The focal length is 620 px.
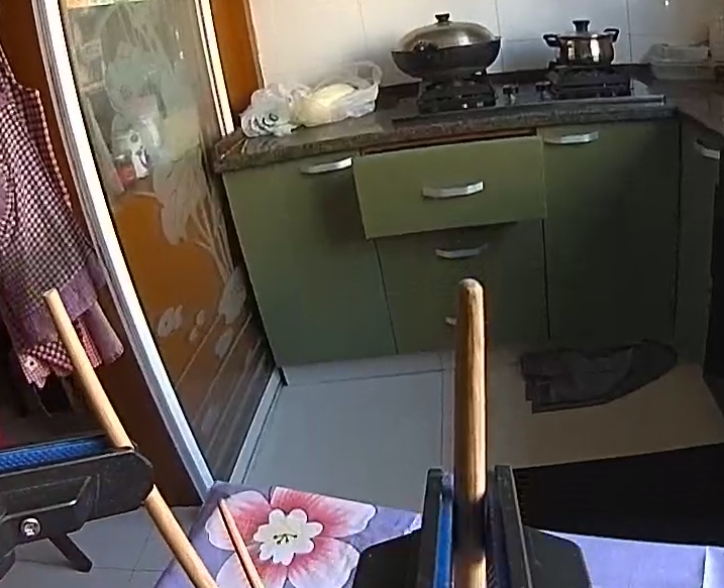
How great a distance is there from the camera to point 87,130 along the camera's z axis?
1177 mm

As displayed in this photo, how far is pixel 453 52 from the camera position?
1.642 m

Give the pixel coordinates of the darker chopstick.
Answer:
[469,403]

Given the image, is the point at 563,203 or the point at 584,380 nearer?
the point at 563,203

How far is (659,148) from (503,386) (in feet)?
2.794

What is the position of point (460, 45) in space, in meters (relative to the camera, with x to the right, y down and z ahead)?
(0.258, -0.702, 1.638)

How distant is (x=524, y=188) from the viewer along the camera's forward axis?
1521 mm

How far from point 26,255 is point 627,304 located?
1.606 m

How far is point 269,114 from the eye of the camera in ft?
6.082

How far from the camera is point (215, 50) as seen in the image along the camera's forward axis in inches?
70.35

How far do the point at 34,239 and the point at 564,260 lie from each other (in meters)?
1.363

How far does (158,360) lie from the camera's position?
132.7cm

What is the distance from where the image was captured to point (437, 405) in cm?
182.4

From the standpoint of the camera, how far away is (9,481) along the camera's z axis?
5.18 inches

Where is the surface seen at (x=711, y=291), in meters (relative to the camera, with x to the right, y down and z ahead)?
(0.865, -0.017, 1.380)

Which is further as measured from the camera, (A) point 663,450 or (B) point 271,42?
(B) point 271,42

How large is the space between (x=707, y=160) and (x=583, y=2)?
2.881ft

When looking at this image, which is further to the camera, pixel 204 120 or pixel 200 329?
pixel 204 120
